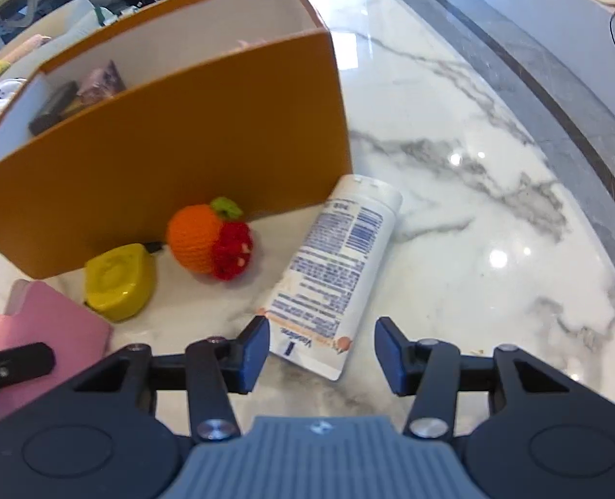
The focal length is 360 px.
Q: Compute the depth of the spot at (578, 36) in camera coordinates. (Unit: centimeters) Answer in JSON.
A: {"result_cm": 78.2}
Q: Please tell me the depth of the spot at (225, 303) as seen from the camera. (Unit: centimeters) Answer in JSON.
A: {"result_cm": 21.7}
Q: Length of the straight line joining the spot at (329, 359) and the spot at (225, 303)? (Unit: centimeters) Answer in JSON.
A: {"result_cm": 7.5}
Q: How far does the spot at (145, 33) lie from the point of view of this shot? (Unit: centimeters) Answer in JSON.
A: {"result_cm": 29.9}
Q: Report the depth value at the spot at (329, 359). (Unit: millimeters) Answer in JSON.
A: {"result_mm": 180}
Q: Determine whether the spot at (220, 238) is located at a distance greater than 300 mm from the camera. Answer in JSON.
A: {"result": false}
